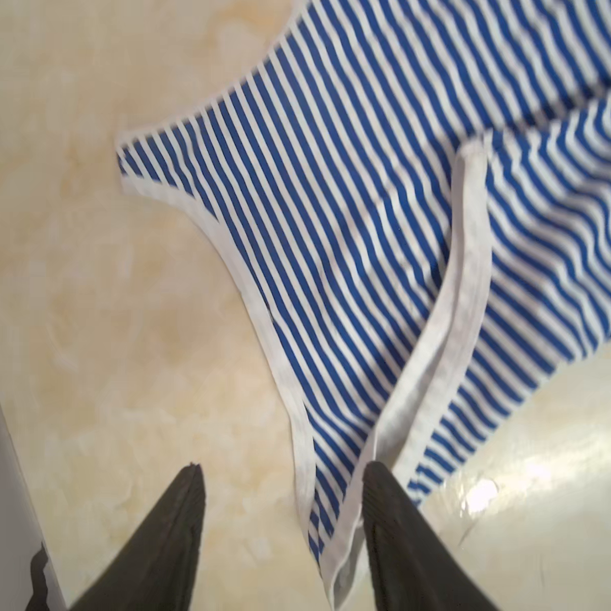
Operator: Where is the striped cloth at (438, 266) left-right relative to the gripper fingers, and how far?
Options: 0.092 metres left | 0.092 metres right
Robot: 0.092 metres right
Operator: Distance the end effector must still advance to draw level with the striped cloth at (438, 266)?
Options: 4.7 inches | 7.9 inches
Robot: 4.7 inches
